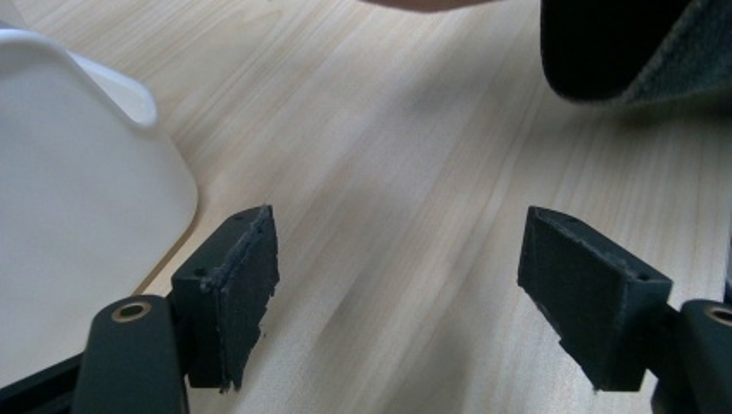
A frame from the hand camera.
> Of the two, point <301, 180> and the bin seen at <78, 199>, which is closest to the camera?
The bin seen at <78, 199>.
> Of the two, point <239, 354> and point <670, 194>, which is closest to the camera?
Point <239, 354>.
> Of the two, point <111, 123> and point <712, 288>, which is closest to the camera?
Point <111, 123>.
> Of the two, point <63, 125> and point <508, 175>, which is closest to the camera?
Point <63, 125>.
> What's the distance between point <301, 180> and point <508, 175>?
3.5 in.
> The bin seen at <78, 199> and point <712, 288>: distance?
8.2 in.
